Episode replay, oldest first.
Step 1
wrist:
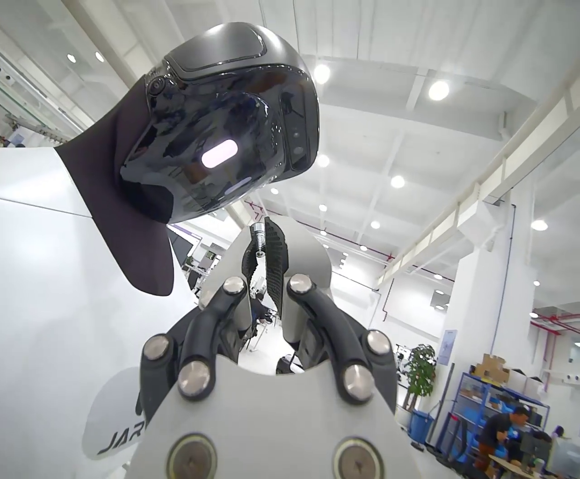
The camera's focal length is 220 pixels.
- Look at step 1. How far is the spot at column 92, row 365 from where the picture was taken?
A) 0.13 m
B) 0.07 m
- A
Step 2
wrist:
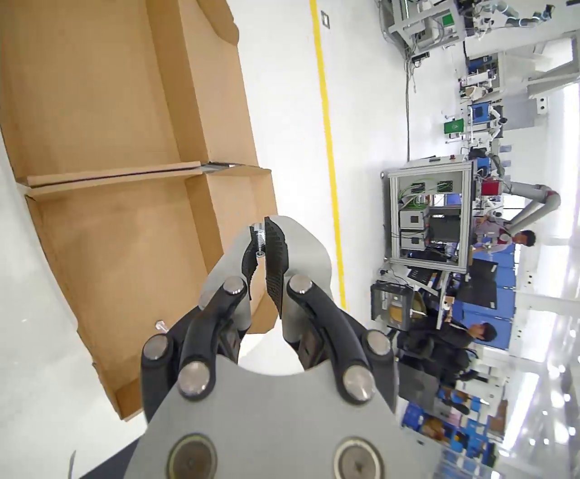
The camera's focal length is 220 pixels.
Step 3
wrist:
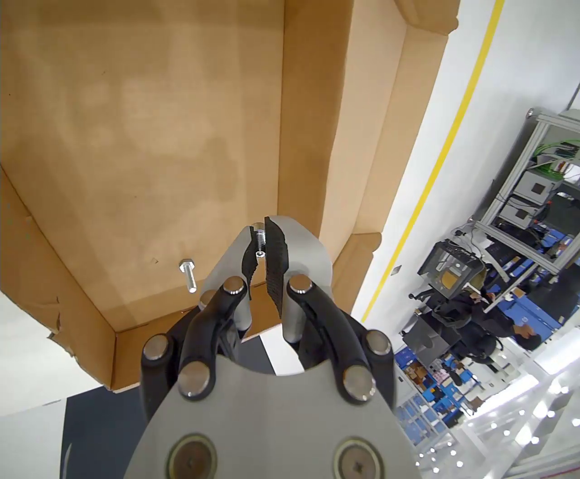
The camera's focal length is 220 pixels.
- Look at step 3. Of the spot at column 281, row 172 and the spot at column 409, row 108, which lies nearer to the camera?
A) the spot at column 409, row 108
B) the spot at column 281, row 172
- B
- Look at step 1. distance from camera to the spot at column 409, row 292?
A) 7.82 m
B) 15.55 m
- A
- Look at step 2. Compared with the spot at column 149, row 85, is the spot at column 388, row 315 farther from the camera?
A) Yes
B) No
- A
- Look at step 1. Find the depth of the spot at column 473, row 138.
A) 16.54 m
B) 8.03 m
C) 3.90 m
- C
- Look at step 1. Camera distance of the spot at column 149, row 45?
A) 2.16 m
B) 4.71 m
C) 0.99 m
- B
